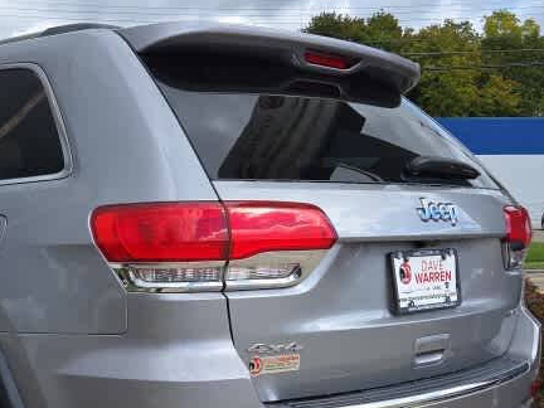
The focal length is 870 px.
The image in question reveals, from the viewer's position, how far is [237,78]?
2.48 metres

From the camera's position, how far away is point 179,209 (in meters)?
2.06

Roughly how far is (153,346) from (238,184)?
0.46m

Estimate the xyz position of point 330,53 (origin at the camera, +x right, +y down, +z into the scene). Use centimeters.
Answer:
(17, -44, 271)

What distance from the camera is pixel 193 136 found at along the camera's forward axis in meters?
2.25

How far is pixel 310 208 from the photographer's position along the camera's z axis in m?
2.24

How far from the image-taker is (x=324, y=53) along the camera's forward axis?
269 centimetres

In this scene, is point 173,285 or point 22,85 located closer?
point 173,285

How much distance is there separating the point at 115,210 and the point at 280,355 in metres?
0.54

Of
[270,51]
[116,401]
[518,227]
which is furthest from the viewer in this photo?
[518,227]

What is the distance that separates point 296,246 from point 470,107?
7288 centimetres

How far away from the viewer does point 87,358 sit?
2.05 meters

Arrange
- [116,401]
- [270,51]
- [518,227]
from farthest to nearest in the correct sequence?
[518,227]
[270,51]
[116,401]

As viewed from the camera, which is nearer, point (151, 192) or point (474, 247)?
point (151, 192)

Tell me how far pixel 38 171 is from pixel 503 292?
1.56 m

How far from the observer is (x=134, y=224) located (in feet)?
6.77

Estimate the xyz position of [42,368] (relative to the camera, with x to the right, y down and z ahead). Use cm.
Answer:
(-58, 41, 213)

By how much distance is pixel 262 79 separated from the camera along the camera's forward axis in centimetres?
254

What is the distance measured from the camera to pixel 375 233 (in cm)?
237

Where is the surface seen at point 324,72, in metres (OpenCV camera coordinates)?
(0.15, -0.39, 2.70)

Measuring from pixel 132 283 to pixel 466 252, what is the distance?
3.89ft

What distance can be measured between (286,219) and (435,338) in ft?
2.26

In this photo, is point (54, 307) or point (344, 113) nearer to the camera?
point (54, 307)
